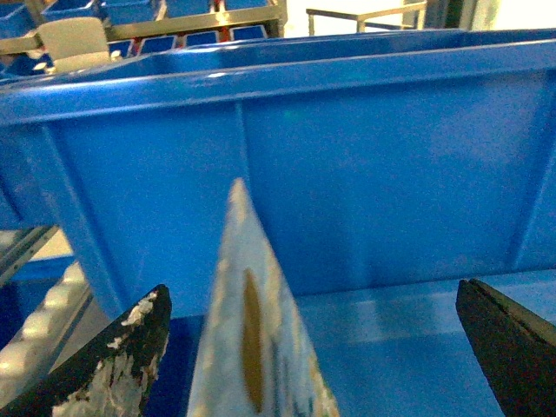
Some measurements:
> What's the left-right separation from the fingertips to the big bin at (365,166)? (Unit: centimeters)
3.9 centimeters right.
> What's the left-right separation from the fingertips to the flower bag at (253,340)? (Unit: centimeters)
1.9 centimeters left.
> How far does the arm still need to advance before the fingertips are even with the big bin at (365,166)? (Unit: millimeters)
118 millimeters.
